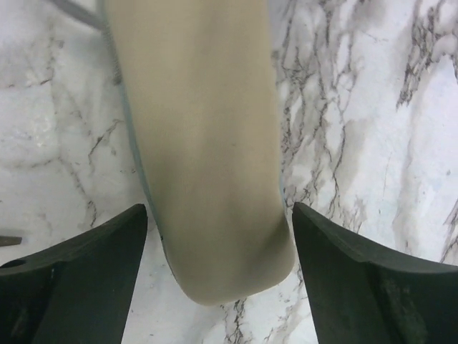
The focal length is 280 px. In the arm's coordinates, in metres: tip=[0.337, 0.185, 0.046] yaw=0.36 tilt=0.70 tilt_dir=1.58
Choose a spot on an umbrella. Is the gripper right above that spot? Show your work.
Umbrella: pixel (207, 143)
Going straight down, the gripper lands at: (219, 210)
Error right in the image ≈ -0.009 m
Error up in the image ≈ 0.038 m
Image right, in the arm's axes = (cos(yaw), sin(yaw)) = (cos(0.36), sin(0.36)) = (0.936, 0.352)
Image up, in the arm's axes = (-sin(yaw), cos(yaw)) = (-0.352, 0.936)
Move = error right * image right + error up * image up = -0.009 * (0.936, 0.352) + 0.038 * (-0.352, 0.936) = (-0.022, 0.032) m
New position = tip + move = (0.337, 0.185) + (-0.022, 0.032) = (0.315, 0.217) m
Length of the move = sqrt((-0.022)^2 + 0.032^2) = 0.039 m
Lined up (within 0.02 m)? 0.039 >= 0.02, so no
